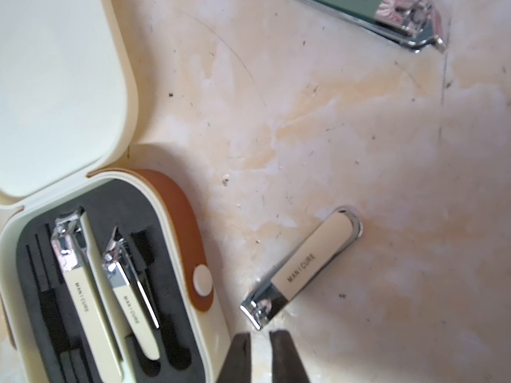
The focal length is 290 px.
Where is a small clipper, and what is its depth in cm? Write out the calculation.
Pixel: (338, 232)
Edges: (247, 316), (355, 215)
Span in the image = sqrt((355 - 247)^2 + (316 - 215)^2) = 148 px
Actual span: about 6.1 cm
Distance from the camera = focal length * actual span / span in the image = 290 * 6.1 / 148 = 12.0 cm
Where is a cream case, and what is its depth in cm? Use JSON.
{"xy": [35, 72], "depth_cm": 15.3}
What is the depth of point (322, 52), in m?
0.115
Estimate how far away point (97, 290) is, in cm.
13.6
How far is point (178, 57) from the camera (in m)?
0.134
